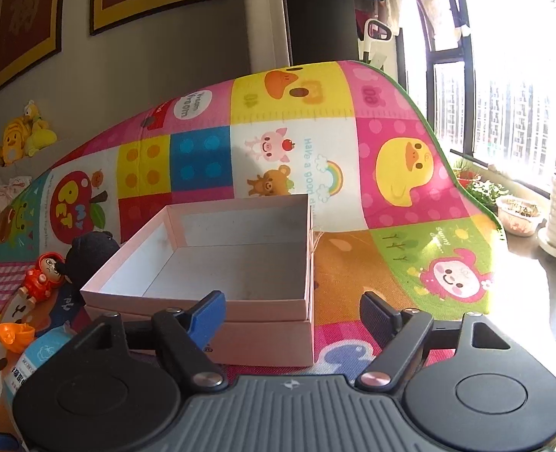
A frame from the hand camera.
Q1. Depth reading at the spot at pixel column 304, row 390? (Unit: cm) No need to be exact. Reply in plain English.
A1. The spot at pixel column 304, row 390 sits about 5 centimeters away.

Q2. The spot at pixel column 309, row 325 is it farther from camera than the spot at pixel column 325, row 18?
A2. No

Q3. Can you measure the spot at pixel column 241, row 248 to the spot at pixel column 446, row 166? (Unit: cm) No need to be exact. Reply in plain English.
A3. Approximately 39 centimeters.

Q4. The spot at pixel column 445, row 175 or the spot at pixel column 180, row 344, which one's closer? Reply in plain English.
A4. The spot at pixel column 180, row 344 is in front.

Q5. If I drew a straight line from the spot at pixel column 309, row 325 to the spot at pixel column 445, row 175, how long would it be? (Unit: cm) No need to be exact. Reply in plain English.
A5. They're about 43 centimeters apart.

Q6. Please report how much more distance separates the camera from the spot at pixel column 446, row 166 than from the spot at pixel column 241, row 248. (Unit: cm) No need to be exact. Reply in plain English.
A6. Looks like 8 centimeters.

